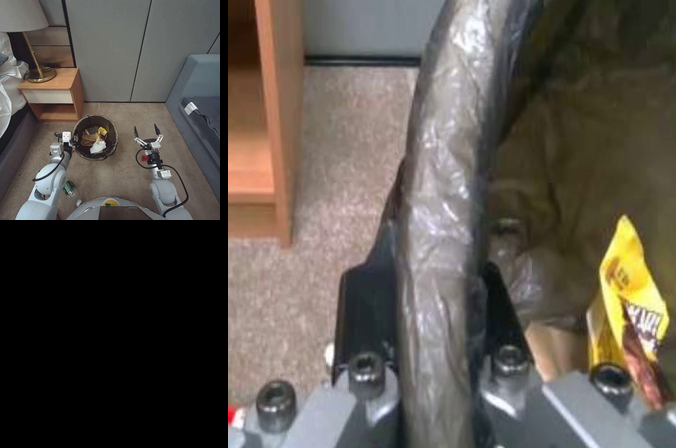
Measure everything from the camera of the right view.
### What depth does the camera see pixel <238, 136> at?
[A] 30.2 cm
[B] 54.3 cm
B

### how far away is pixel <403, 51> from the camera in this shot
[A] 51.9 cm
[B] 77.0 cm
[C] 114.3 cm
B

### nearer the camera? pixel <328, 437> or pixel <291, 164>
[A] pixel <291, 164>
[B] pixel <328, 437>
B

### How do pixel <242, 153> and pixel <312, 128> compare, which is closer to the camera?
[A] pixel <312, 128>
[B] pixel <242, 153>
B

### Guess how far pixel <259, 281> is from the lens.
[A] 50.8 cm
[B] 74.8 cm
A

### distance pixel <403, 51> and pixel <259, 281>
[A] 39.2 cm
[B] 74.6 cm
A

